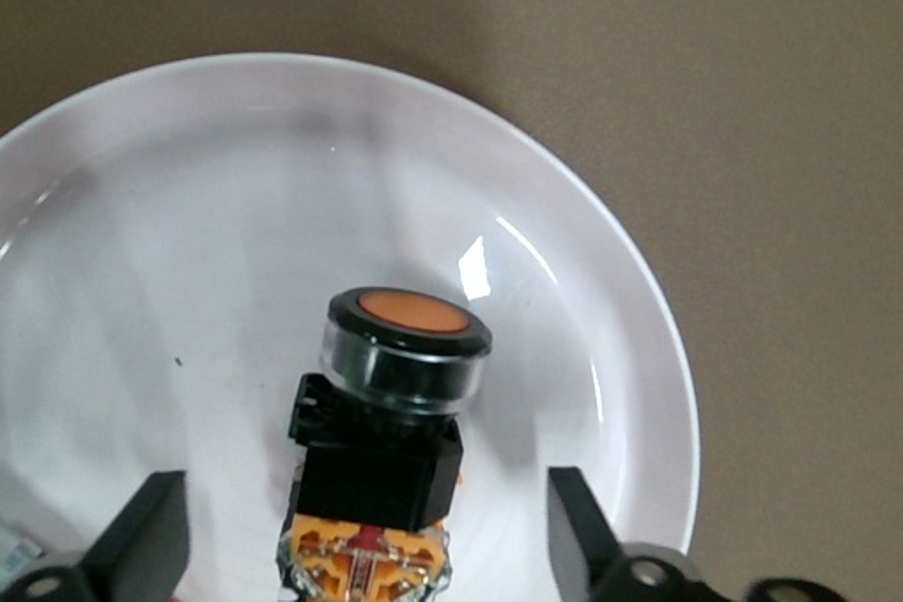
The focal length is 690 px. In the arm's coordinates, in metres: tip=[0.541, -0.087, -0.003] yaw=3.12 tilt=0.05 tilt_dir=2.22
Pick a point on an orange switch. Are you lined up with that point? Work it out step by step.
Orange switch: pixel (379, 457)
Where the gripper would land: (366, 487)
Error right in the picture ≈ 0.004 m
Error up in the picture ≈ 0.020 m
Picture right, in the arm's axes = (cos(yaw), sin(yaw)) = (cos(3.12), sin(3.12)) = (-1.000, 0.022)
Picture up, in the arm's axes = (-sin(yaw), cos(yaw)) = (-0.022, -1.000)
Move = error right * picture right + error up * picture up = 0.004 * (-1.000, 0.022) + 0.020 * (-0.022, -1.000) = (-0.004, -0.020) m
Target = tip + move = (0.541, -0.087) + (-0.004, -0.020) = (0.537, -0.107) m
Length of the move = sqrt((-0.004)^2 + (-0.020)^2) = 0.02040 m
Lined up (within 0.02 m)? 0.02040 >= 0.02, so no
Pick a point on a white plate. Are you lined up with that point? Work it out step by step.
White plate: pixel (107, 273)
Where the gripper would land: (366, 487)
Error right in the picture ≈ -0.058 m
Error up in the picture ≈ 0.053 m
Picture right, in the arm's axes = (cos(yaw), sin(yaw)) = (cos(3.12), sin(3.12)) = (-1.000, 0.022)
Picture up, in the arm's axes = (-sin(yaw), cos(yaw)) = (-0.022, -1.000)
Move = error right * picture right + error up * picture up = -0.058 * (-1.000, 0.022) + 0.053 * (-0.022, -1.000) = (0.057, -0.054) m
Target = tip + move = (0.541, -0.087) + (0.057, -0.054) = (0.598, -0.141) m
Length of the move = sqrt(0.057^2 + (-0.054)^2) = 0.079 m
Lined up (within 0.02 m)? 0.079 >= 0.02, so no
